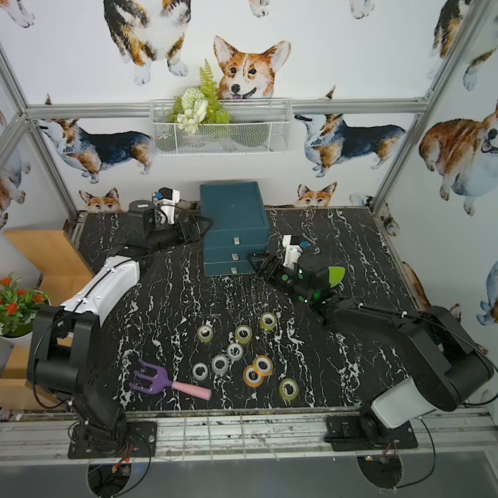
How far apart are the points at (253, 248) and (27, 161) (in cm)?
73.5
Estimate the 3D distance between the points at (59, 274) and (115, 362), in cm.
32.2
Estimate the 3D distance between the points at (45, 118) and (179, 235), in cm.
59.6
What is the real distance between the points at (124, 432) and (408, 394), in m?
0.569
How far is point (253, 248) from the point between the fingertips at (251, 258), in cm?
8.5
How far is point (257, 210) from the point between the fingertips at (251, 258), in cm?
15.5
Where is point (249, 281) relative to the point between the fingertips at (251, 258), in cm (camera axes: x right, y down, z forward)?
1.1, 8.3, 16.3
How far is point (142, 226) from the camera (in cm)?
67.7
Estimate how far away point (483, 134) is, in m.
0.795
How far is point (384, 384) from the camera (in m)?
0.832
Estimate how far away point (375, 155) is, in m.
1.109
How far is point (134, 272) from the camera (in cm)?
63.0
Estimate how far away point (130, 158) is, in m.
1.092
